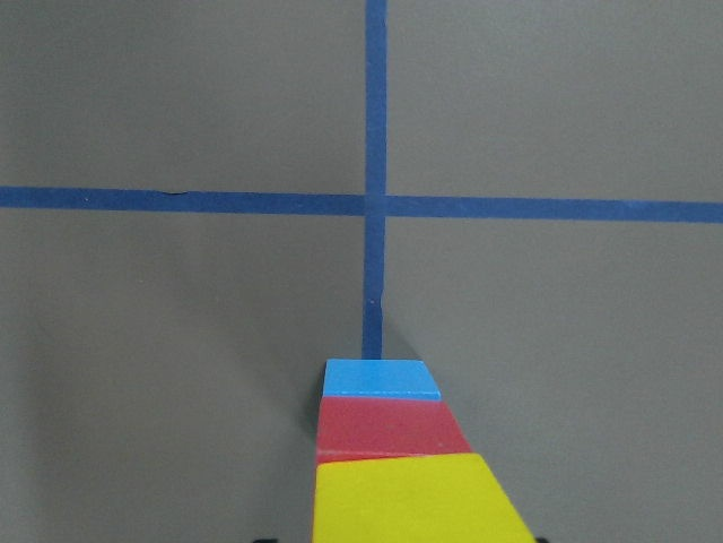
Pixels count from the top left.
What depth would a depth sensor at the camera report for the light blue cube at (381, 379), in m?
Roughly 0.233 meters from the viewpoint.
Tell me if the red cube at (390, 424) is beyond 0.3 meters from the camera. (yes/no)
no
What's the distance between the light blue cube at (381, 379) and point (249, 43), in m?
Estimated: 0.167 meters.
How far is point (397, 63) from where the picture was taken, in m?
Estimated at 0.249 meters.
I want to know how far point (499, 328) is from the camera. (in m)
0.265 meters, roughly.
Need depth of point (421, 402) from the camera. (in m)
About 0.213 meters from the camera.
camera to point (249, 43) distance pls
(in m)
Depth: 0.246 meters.
